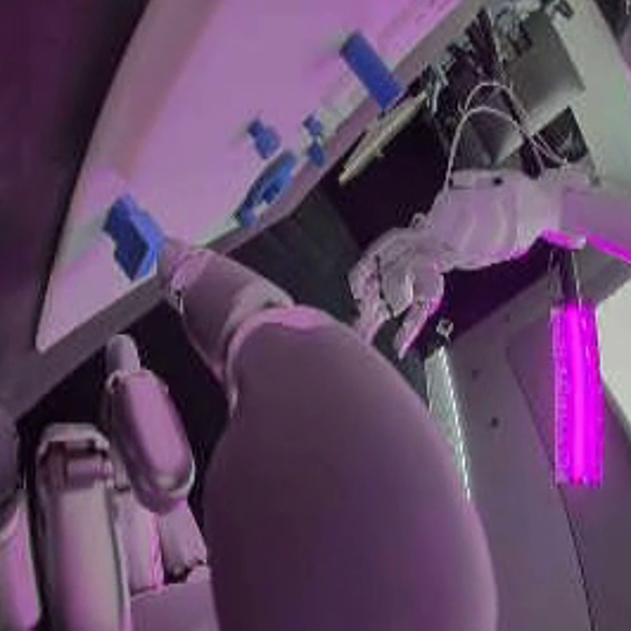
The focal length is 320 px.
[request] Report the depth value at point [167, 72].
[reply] It's roughly 80 millimetres from the lens.
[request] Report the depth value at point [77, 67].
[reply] It's roughly 64 millimetres from the lens.
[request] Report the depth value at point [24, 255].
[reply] It's roughly 90 millimetres from the lens.
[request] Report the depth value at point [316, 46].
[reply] It's roughly 139 millimetres from the lens.
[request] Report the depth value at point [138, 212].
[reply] It's roughly 124 millimetres from the lens.
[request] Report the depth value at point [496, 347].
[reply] It's roughly 2406 millimetres from the lens.
